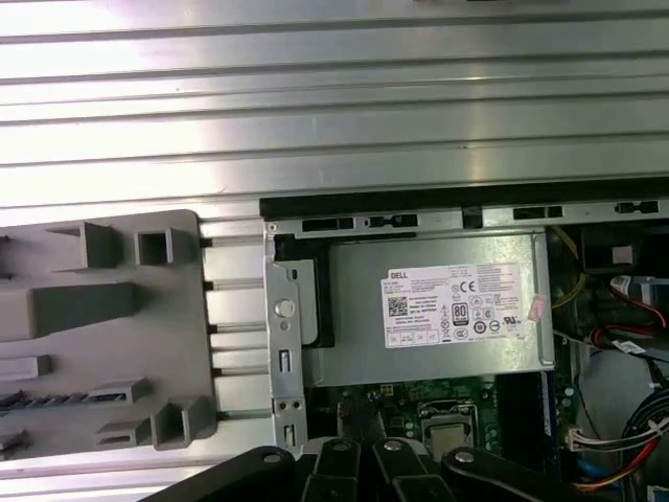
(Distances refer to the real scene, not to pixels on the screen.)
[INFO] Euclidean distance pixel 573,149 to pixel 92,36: 46.4 cm.
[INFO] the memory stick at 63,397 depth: 35.3 cm.
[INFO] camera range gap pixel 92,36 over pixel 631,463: 6.5 cm.
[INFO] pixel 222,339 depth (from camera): 37.7 cm.
